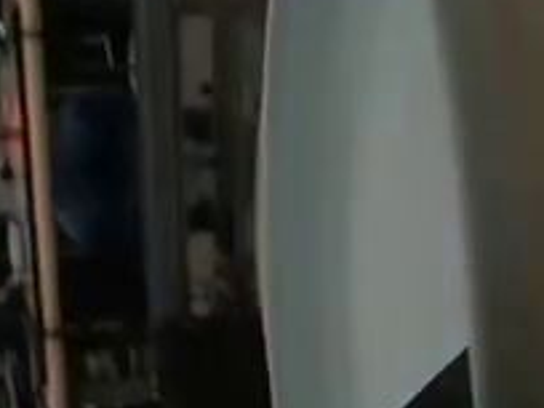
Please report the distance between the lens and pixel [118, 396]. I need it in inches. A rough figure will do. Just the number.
114

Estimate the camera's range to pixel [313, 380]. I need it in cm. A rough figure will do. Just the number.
25

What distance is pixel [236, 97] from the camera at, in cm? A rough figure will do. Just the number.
334

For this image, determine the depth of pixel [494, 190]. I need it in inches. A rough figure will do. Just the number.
3

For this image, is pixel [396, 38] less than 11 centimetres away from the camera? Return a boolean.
False

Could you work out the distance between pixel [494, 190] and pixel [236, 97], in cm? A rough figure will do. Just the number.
329

